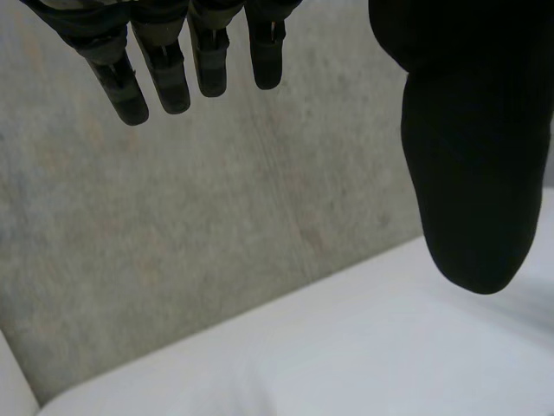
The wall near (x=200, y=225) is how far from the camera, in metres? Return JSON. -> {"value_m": 0.676}
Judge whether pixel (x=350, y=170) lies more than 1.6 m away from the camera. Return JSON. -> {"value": false}
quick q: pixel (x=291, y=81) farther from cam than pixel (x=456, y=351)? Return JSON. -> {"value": true}
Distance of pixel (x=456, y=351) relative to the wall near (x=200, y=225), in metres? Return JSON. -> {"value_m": 0.479}
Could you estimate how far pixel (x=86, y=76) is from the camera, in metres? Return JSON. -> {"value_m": 0.601}
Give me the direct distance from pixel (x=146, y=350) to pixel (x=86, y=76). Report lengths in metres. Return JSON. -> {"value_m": 0.525}
